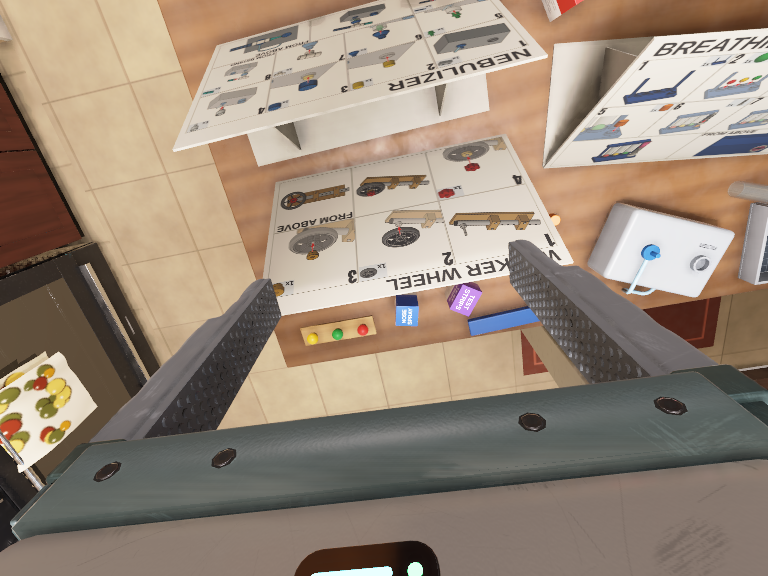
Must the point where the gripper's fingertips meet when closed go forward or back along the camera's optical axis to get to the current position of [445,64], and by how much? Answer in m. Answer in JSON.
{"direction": "forward", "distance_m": 0.213}

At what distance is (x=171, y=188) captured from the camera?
1552mm

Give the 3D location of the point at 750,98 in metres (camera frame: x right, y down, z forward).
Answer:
(0.481, -0.249, 0.496)

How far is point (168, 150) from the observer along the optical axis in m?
1.495

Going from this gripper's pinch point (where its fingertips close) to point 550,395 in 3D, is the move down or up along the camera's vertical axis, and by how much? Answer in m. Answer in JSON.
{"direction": "down", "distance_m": 0.025}

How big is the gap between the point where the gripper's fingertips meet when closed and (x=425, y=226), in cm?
36.7

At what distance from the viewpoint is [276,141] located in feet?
2.200

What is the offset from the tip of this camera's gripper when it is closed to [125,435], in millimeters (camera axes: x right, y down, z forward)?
(-72, 43, -108)

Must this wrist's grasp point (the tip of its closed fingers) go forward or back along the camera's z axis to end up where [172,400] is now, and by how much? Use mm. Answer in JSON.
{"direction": "back", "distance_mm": 94}

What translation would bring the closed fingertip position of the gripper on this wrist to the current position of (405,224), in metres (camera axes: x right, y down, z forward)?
(0.029, -0.092, 0.362)

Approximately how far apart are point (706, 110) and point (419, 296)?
0.526 m

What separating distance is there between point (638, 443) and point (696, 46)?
20.57 inches

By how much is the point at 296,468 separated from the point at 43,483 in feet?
5.222

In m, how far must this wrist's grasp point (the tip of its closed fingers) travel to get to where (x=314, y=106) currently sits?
0.304

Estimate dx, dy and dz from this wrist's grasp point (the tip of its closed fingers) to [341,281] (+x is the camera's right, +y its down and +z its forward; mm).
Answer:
(-63, -5, 318)

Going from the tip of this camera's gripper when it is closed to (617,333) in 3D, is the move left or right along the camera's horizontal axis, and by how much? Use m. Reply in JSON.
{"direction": "right", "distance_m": 0.064}

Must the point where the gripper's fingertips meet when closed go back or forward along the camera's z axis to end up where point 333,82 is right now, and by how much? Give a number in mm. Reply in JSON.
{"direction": "forward", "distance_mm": 241}

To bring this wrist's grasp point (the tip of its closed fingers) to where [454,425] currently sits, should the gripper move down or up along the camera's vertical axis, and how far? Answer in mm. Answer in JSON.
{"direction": "down", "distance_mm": 30}

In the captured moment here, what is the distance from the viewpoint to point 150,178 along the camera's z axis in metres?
1.537

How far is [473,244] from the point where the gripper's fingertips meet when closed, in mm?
342
